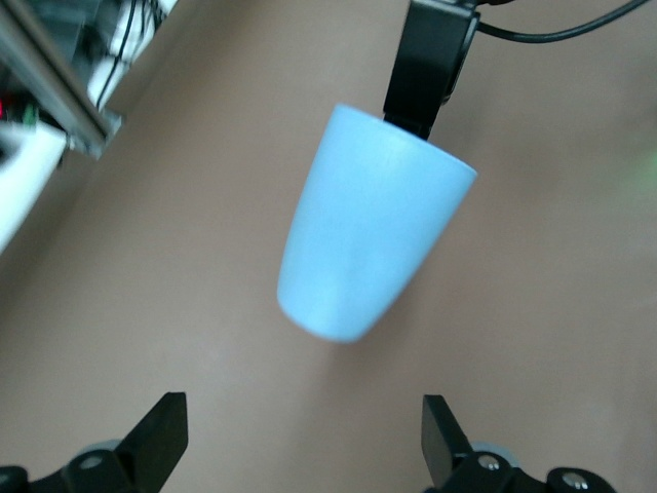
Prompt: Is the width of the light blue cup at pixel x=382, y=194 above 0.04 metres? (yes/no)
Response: yes

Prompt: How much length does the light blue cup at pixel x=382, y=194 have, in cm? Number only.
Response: 13.4

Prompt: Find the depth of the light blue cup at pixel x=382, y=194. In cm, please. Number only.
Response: 22.1

